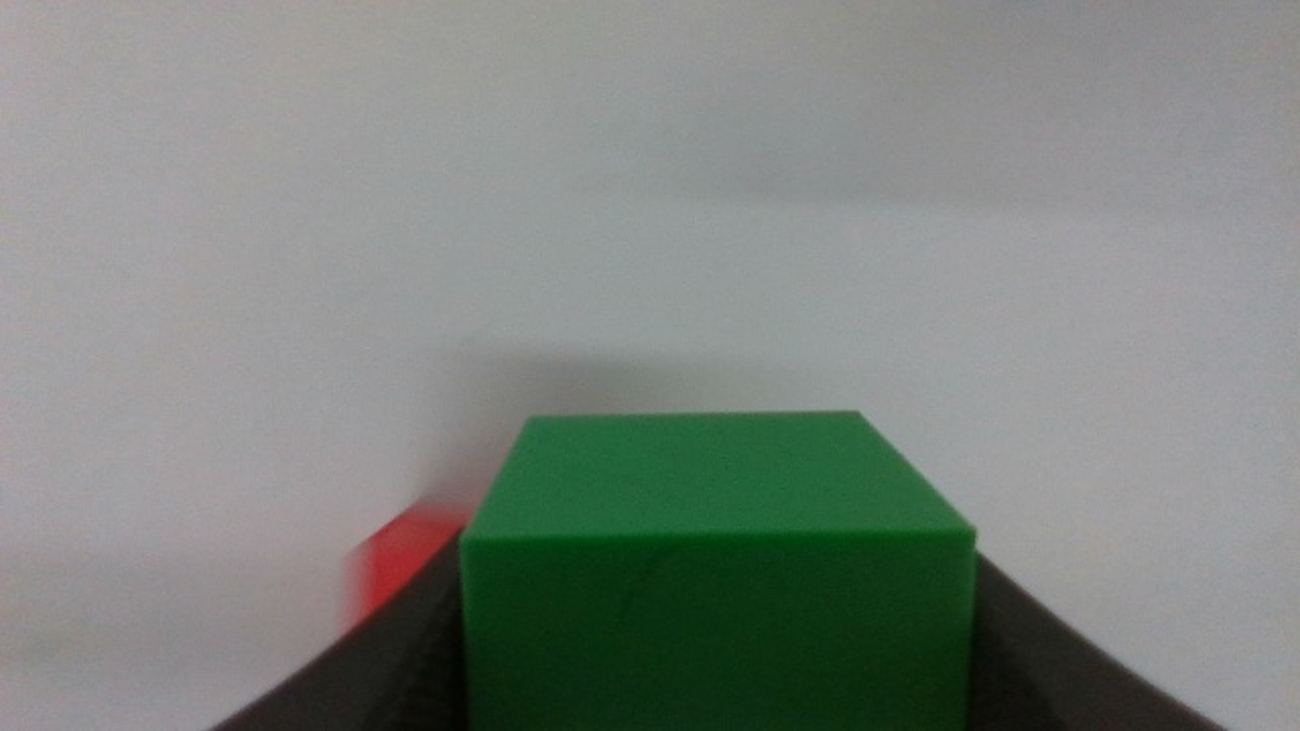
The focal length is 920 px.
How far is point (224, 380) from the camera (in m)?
0.242
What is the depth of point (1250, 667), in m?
0.259
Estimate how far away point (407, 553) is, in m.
0.226
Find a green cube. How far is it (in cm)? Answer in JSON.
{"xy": [720, 557], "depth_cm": 9.4}
